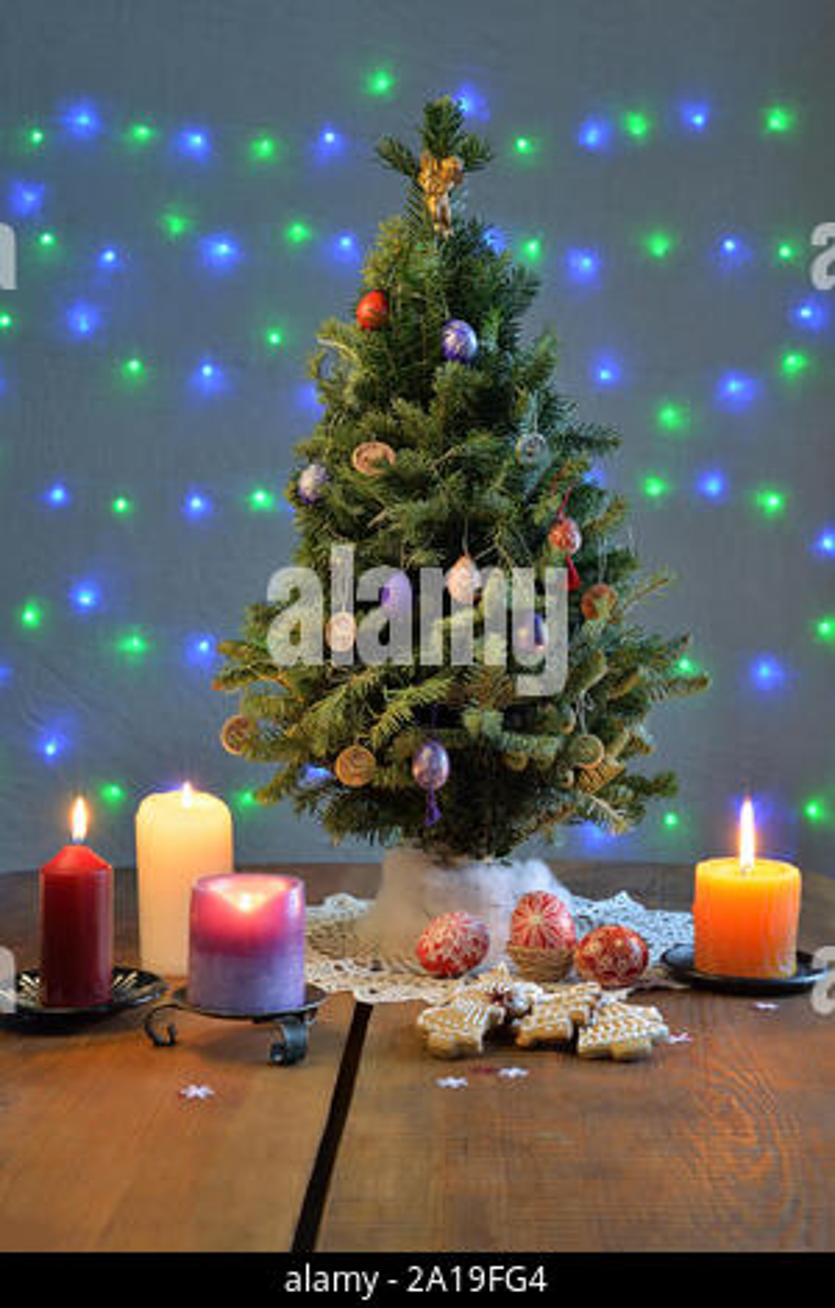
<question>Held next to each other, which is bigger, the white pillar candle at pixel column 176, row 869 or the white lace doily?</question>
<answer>the white lace doily</answer>
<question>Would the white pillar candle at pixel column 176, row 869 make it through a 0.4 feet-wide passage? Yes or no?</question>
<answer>yes</answer>
